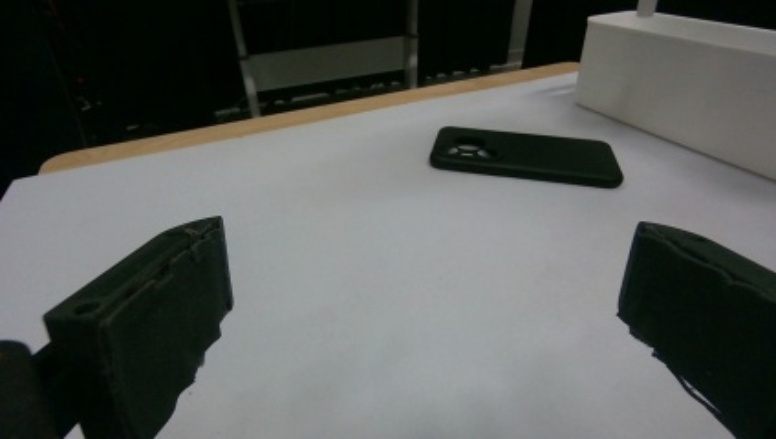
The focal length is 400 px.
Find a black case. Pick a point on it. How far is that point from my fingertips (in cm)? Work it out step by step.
Where the fingertips would meet: at (423, 227), depth: about 11.2 cm
Black case: at (570, 160), depth: about 35.2 cm
Forward = object depth - fingertip depth = 35.2 - 11.2 = 24.0 cm
Right of the fingertips: about 15.1 cm
Down from the fingertips: about -5.6 cm
Total distance = sqrt(forward^2 + right^2 + down^2) = sqrt(24.0^2 + 15.1^2 + (-5.6)^2) = 28.9 cm
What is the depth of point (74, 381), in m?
0.057
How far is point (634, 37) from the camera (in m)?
0.391
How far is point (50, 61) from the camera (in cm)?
108.7
